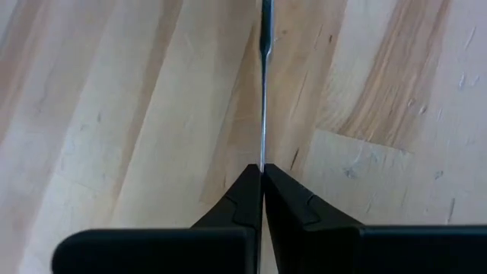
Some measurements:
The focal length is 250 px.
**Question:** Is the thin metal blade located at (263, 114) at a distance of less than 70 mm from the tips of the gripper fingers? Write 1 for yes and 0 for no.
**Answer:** 1

